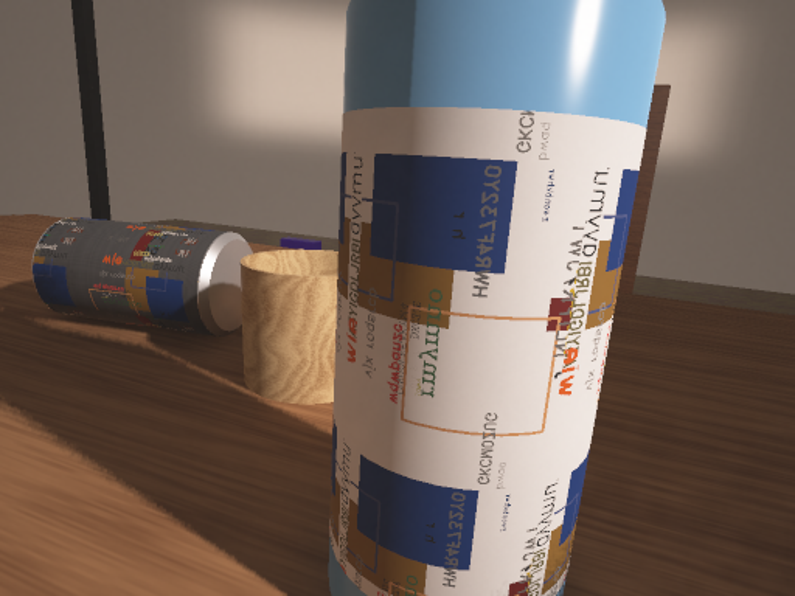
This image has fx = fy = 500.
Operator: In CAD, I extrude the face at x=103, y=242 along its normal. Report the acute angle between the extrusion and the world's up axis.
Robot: 44 deg
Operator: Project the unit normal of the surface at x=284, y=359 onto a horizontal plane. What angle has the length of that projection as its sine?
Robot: 89 deg
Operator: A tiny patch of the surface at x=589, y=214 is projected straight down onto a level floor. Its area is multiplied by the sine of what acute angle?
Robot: 0 deg
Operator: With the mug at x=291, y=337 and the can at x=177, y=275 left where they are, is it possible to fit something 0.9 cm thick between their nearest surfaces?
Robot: yes
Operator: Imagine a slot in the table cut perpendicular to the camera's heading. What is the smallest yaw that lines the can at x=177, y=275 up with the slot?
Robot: 13 deg
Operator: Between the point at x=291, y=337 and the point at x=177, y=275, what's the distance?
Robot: 10.1 cm
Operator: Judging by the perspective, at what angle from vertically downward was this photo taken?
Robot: 75 deg
